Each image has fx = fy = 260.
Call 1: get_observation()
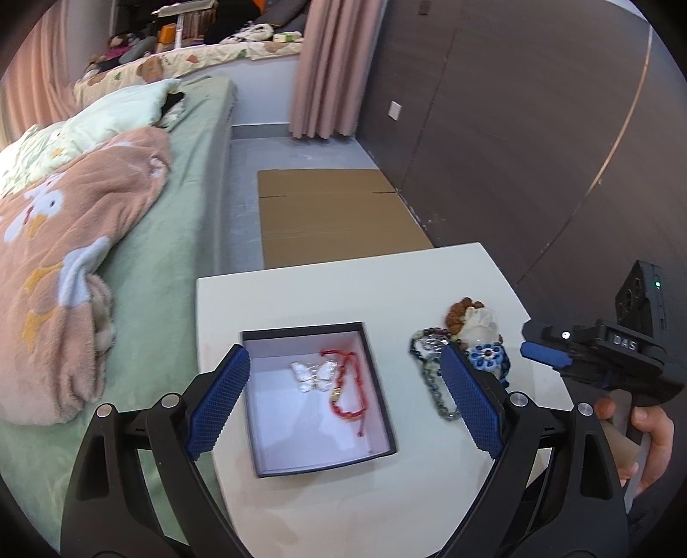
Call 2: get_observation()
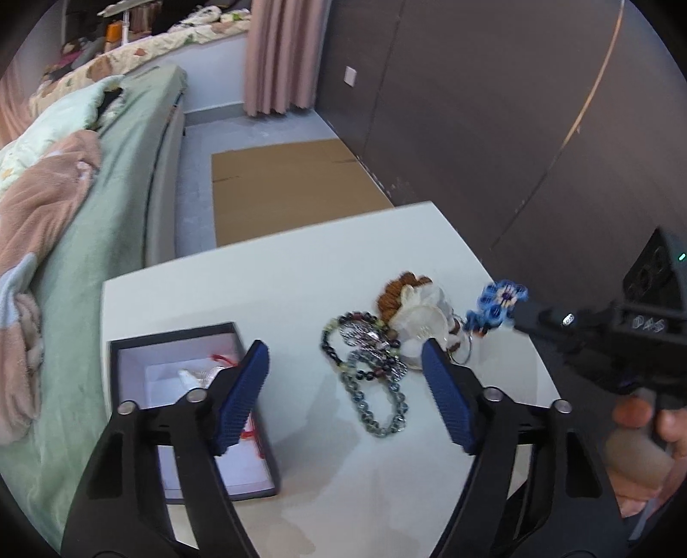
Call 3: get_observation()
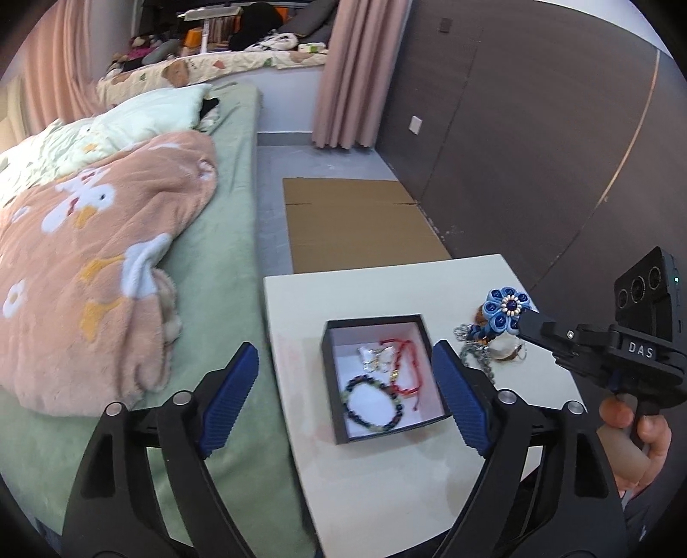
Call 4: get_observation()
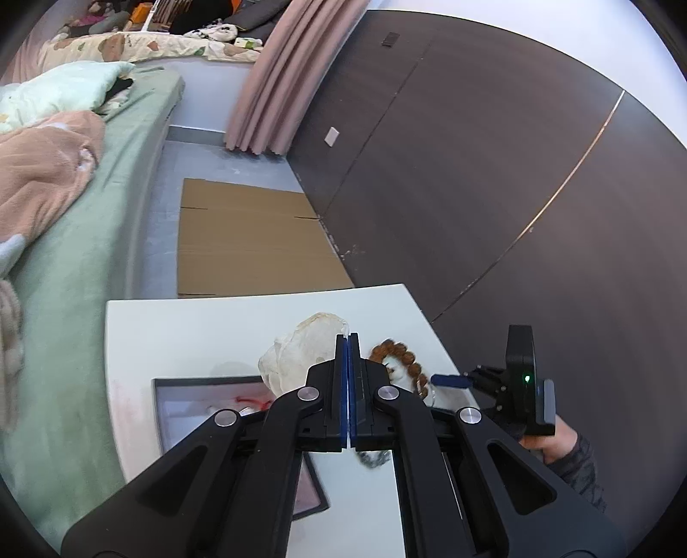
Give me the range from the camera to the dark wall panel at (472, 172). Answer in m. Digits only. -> 0.695
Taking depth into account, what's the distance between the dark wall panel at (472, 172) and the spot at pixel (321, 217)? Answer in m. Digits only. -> 0.814
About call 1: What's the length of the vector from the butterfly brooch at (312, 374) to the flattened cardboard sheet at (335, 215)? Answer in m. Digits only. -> 0.939
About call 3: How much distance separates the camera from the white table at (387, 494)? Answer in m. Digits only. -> 0.196
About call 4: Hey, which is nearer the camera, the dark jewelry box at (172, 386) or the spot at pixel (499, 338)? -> dark jewelry box at (172, 386)
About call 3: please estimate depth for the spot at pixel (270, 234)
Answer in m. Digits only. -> 1.046
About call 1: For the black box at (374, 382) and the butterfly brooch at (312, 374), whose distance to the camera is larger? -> butterfly brooch
